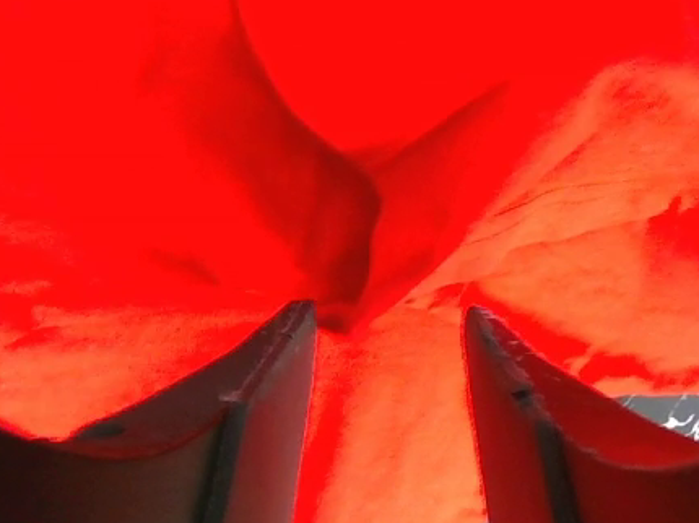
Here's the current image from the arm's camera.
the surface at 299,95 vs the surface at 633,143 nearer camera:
the surface at 299,95
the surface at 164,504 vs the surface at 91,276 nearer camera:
the surface at 164,504
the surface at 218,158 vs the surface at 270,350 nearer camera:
the surface at 270,350
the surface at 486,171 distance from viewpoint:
157mm
